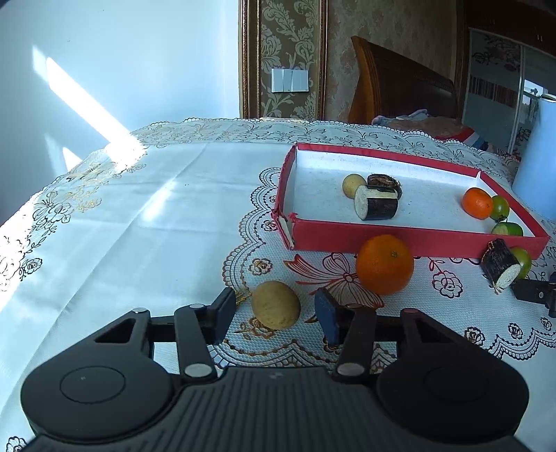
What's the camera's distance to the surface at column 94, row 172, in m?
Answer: roughly 0.368 m
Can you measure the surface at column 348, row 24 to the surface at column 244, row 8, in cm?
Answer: roughly 62.2 cm
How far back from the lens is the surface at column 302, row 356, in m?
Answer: roughly 0.138 m
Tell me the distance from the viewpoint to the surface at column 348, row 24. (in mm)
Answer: roughly 920 mm
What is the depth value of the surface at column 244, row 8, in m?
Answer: roughly 0.596 m
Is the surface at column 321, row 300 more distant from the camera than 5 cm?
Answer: yes
